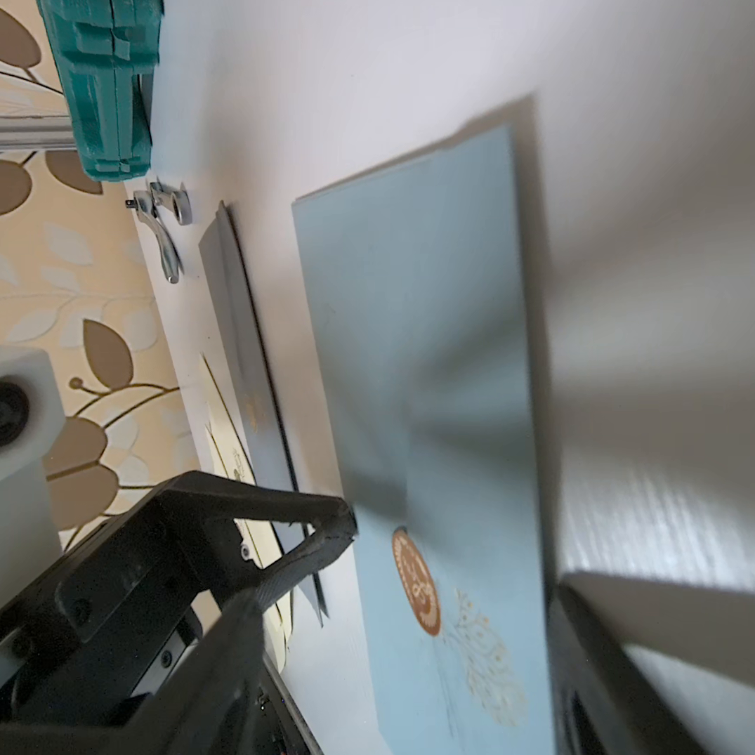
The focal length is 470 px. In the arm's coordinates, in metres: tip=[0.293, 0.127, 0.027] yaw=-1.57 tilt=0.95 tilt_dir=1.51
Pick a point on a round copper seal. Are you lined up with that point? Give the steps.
Round copper seal: pixel (416, 581)
Where the gripper would land, going straight down: (497, 560)
Error right in the image ~ -0.032 m
Error up in the image ~ -0.037 m
Image right, in the arm's axes = (cos(yaw), sin(yaw)) = (cos(-1.57), sin(-1.57)) = (0.001, -1.000)
Image up, in the arm's axes = (-sin(yaw), cos(yaw)) = (1.000, 0.001)
Move = error right * image right + error up * image up = -0.032 * (0.001, -1.000) + (-0.037) * (1.000, 0.001) = (-0.037, 0.032) m
Goal = tip + move = (0.293, 0.127) + (-0.037, 0.032) = (0.256, 0.159) m
Distance to move = sqrt((-0.037)**2 + 0.032**2) = 0.049 m
Lined up (within 0.02 m)? 0.049 >= 0.02, so no
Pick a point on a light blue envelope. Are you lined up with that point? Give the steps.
Light blue envelope: pixel (406, 239)
Where the gripper would land, going straight down: (497, 560)
Error right in the image ~ -0.032 m
Error up in the image ~ 0.063 m
Image right, in the arm's axes = (cos(yaw), sin(yaw)) = (cos(-1.57), sin(-1.57)) = (0.001, -1.000)
Image up, in the arm's axes = (-sin(yaw), cos(yaw)) = (1.000, 0.001)
Move = error right * image right + error up * image up = -0.032 * (0.001, -1.000) + 0.063 * (1.000, 0.001) = (0.063, 0.032) m
Goal = tip + move = (0.293, 0.127) + (0.063, 0.032) = (0.356, 0.159) m
Distance to move = sqrt(0.063**2 + 0.032**2) = 0.071 m
Lined up (within 0.02 m)? 0.071 >= 0.02, so no
